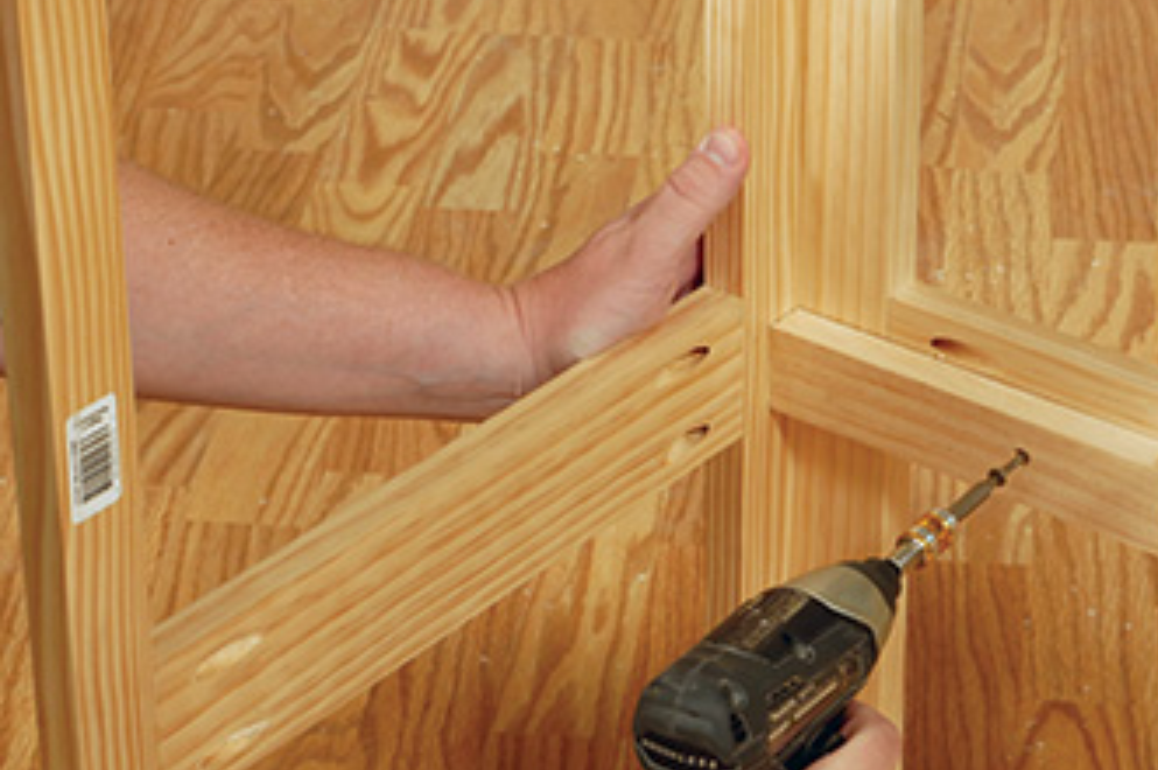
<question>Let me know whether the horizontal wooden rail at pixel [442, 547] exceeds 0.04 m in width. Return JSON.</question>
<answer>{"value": true}</answer>
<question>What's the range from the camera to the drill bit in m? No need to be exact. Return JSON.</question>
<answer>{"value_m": 1.8}</answer>
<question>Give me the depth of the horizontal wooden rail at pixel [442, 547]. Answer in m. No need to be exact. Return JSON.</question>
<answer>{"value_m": 1.7}</answer>
